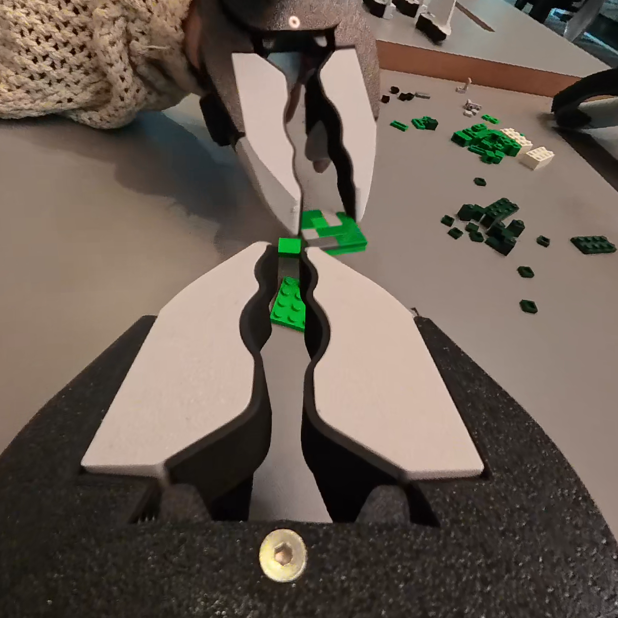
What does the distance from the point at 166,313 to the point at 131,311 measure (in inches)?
4.50

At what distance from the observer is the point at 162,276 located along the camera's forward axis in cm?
21.1

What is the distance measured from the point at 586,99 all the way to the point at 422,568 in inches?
21.71

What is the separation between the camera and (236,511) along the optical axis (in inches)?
6.03

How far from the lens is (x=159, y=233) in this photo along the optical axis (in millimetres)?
231

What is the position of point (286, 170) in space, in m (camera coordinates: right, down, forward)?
(-0.012, -0.071, 0.197)

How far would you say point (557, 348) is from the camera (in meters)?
0.245

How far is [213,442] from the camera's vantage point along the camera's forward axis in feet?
0.222

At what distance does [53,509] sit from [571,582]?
0.070 metres

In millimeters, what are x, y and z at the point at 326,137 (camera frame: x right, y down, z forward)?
(10, -101, 226)

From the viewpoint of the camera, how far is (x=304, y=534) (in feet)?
0.177

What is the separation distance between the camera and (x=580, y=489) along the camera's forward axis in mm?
66

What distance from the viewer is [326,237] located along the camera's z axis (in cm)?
21.0

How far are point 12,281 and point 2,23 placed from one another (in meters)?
0.178

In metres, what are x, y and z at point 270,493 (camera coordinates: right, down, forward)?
(-0.016, 0.071, 0.160)

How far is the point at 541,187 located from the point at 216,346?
38.6 centimetres

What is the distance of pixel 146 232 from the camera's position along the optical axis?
0.228 meters
